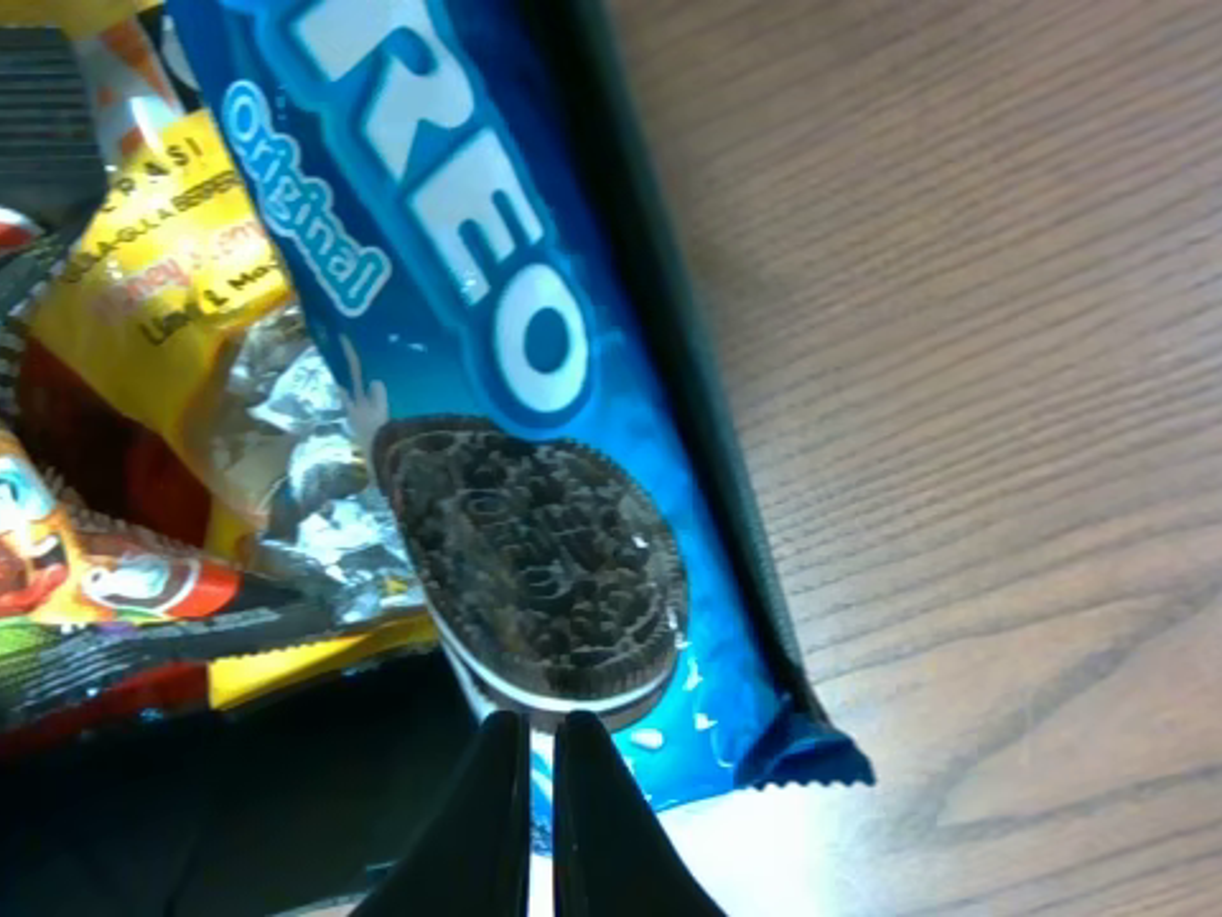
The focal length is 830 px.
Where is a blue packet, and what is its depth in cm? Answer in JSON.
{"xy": [380, 98], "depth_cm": 9.9}
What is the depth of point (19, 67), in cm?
12.0
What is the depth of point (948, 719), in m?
0.224
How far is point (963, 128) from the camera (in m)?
0.176
